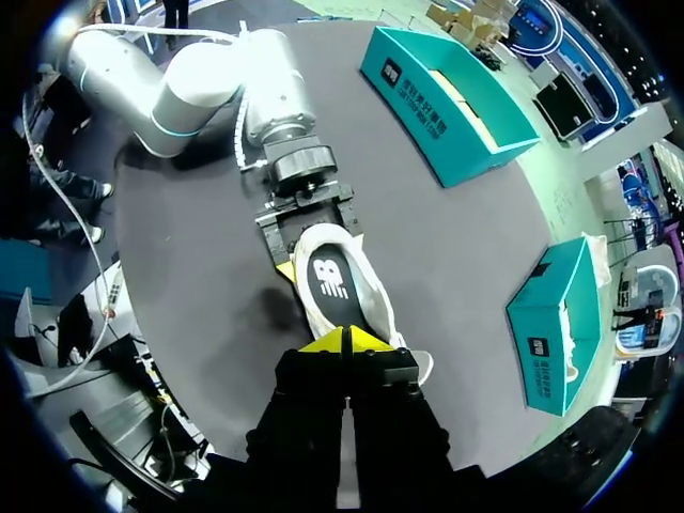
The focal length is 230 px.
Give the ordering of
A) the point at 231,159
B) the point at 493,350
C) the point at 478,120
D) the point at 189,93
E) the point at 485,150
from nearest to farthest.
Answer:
1. the point at 189,93
2. the point at 485,150
3. the point at 231,159
4. the point at 493,350
5. the point at 478,120

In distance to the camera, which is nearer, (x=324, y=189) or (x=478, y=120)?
(x=324, y=189)

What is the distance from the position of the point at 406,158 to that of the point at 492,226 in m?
0.239

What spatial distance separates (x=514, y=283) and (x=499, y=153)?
11.60 inches

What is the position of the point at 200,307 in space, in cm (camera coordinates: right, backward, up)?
(-21.7, -27.6, -9.0)

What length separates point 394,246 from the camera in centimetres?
36.2

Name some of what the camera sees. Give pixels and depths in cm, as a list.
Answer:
- dark insole (329, 280): 28.7 cm

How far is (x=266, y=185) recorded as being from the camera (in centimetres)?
33.7

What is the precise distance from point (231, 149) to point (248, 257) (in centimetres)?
19.9

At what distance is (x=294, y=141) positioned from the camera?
250mm

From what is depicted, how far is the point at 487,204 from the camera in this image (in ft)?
1.419

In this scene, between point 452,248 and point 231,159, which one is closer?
point 231,159

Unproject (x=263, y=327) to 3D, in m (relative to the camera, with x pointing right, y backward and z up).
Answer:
(-0.119, -0.292, -0.115)

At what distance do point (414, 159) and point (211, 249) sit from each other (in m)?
0.396

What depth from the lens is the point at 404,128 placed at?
0.425 meters

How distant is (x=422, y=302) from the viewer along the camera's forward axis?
0.352 meters

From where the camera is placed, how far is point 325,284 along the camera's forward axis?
28.5cm

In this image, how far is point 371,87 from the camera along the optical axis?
1.434 ft
